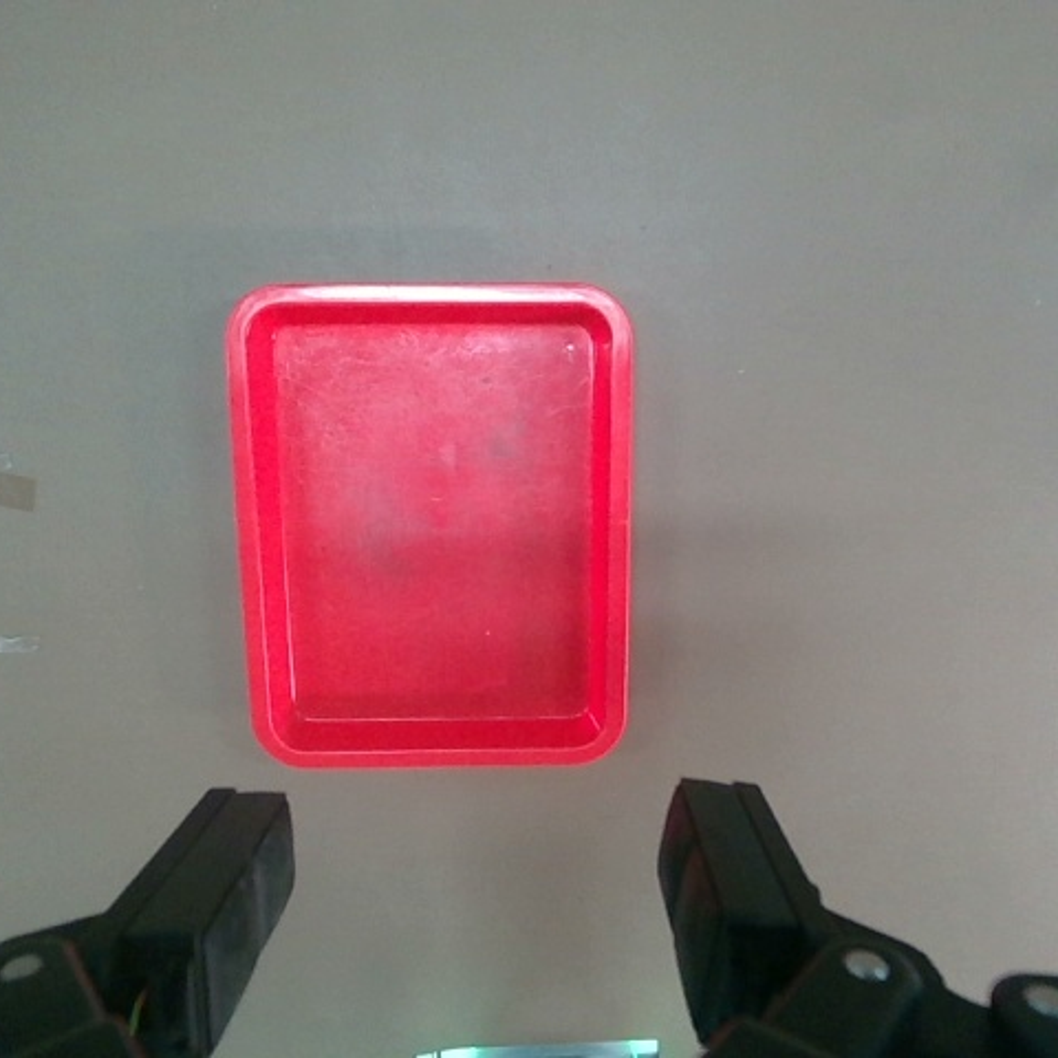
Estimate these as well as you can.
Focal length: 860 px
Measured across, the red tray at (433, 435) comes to 10 in.
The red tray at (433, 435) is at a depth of 23 in.
